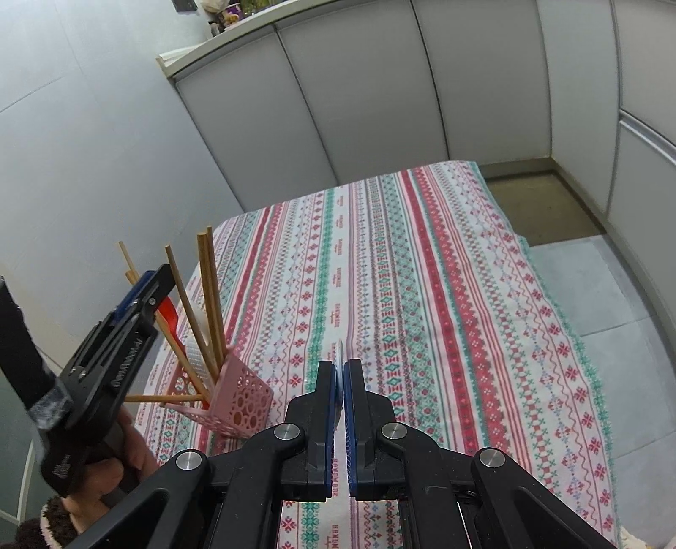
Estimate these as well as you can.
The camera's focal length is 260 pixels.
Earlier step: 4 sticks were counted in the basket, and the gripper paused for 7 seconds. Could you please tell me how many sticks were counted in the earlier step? 4 sticks
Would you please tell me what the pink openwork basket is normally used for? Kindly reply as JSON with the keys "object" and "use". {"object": "pink openwork basket", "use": "holding and organising small items such as utensils"}
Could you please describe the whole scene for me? A table covered with a white cloth patterned in red, pink and green stripes stands in a room with grey cabinets and a tiled floor. A pink openwork basket holding wooden sticks and other items sits on the left side of the table, next to a hand holding a black gripper device. Another pair of black gripper jaws reaches in from the bottom of the view.
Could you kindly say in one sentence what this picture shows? The picture shows black gripper jaws over a table with a colourful striped cloth, with a hand-held black gripper beside a pink basket of wooden sticks on the left.
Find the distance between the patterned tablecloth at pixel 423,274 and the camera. 41.0cm
